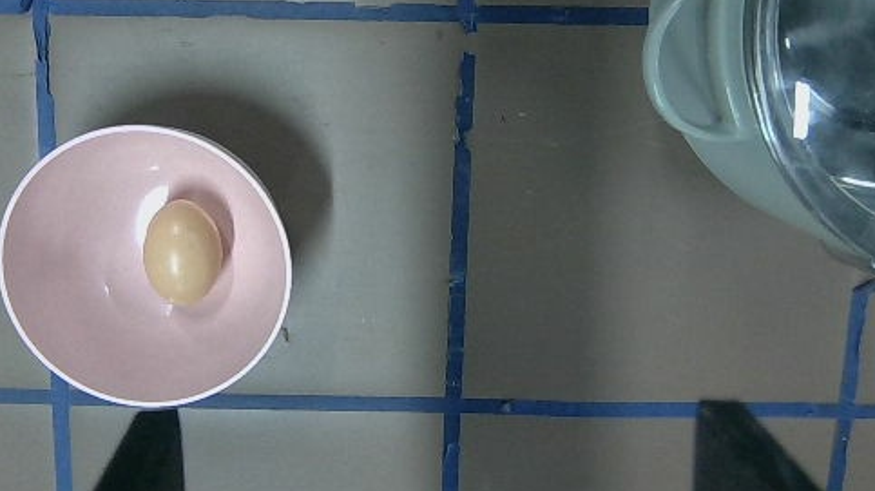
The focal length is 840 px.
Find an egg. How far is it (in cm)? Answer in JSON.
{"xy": [183, 241], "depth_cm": 45.5}
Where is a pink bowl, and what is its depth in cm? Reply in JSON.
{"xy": [86, 312], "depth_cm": 46.8}
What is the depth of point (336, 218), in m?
0.49
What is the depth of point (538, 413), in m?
0.51
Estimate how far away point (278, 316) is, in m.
0.43
